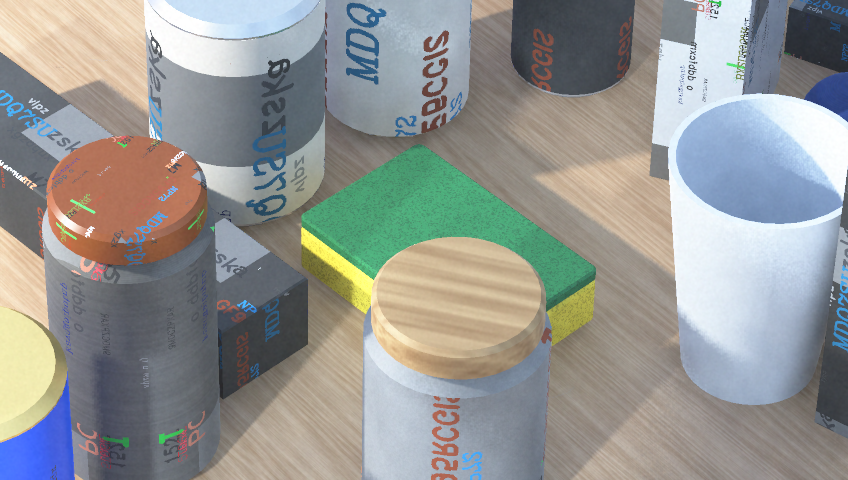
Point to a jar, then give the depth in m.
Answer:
(456,365), 1.348 m

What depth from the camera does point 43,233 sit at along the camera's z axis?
1369 millimetres

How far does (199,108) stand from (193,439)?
15.4 centimetres

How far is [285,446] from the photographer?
145.4cm

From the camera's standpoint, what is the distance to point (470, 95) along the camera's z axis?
1613 mm

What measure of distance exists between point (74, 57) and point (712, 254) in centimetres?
34.9

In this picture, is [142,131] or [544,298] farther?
[142,131]

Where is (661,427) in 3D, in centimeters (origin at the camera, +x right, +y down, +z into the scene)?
(9.5, 7.5, 146.6)

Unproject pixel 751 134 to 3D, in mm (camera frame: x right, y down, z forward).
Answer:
(130, -42, 1461)

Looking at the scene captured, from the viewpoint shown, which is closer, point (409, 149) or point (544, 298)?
point (544, 298)

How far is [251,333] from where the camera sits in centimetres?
146.2

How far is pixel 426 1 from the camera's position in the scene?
1.54m

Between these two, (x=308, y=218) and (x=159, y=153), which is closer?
(x=159, y=153)

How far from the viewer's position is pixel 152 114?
153.1 centimetres

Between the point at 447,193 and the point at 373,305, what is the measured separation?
166 millimetres

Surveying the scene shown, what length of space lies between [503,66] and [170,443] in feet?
0.97

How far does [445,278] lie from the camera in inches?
54.06

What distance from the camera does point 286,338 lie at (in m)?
1.48
